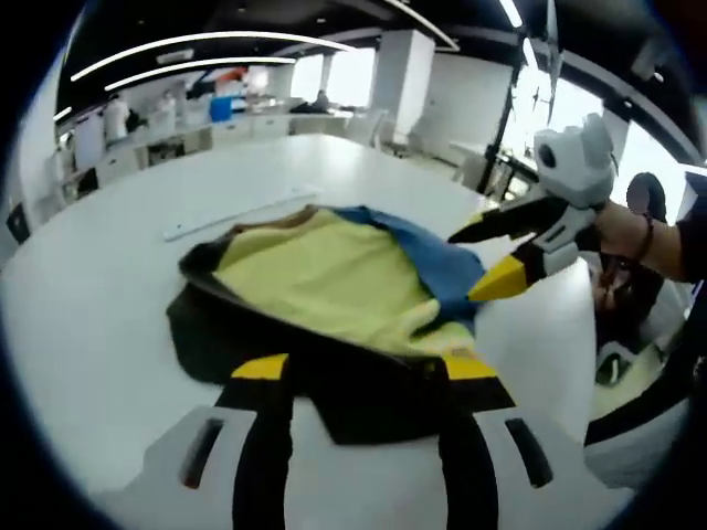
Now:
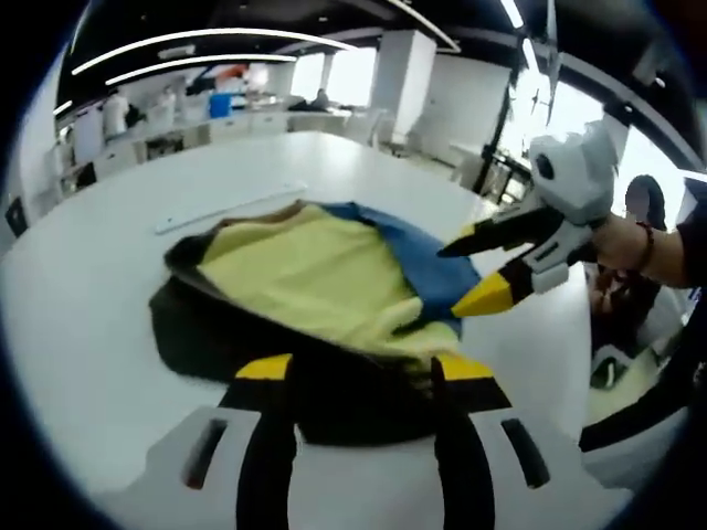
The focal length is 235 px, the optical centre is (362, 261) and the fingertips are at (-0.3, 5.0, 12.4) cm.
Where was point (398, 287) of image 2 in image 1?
[414, 290]
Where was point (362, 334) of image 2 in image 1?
[384, 336]
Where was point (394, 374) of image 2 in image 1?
[417, 374]
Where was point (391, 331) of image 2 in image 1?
[411, 333]
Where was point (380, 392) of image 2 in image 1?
[400, 391]
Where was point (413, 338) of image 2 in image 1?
[432, 338]
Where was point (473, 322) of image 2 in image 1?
[484, 321]
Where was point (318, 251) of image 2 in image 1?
[331, 256]
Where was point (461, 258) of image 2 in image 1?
[471, 257]
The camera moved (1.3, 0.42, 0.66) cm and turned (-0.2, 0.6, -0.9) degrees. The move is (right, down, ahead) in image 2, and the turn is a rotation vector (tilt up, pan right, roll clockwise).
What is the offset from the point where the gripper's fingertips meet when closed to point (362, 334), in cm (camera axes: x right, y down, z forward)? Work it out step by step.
Match in image 1: (384, 336)
Lens distortion: small
Corrected for the turn = (384, 336) rotated by (0.2, -0.6, 0.9) degrees = (380, 335)
Shift in x = 380 - 362 = 18 px
Pixels from centre = 380 - 362 = 18 px
Depth = (focal length * move right - pixels from centre * move ahead) / shift = (235 * 1.3 - 18 * 0.66) / 18 = (305.5 - 11.88) / 18 = 293.62 / 18 = 16.3 cm
Right of the camera = (x - centre x) * depth / focal length = (362 - 362) * 16.3 / 235 = 0.0 cm
Down from the camera = (y - centre y) * depth / focal length = (334 - 261) * 16.3 / 235 = 5.1 cm
Offset = (right, down, depth) - fingertips = (0.0, 5.1, 16.3) - (-0.3, 5.0, 12.4) = (0.3, 0.1, 3.9) cm
Would closing now pinch that exact spot? no
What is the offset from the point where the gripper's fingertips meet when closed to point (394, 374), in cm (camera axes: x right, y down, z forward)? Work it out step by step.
Match in image 1: (417, 374)
Lens distortion: too large to triangulate
Estimated depth ≈ 15.8 cm
Right of the camera ≈ 2.4 cm
Down from the camera ≈ 8.4 cm
Offset = (right, down, depth) - fingertips = (2.4, 8.4, 15.8) - (-0.3, 5.0, 12.4) = (2.7, 3.4, 3.4) cm
Would closing now pinch that exact spot? no
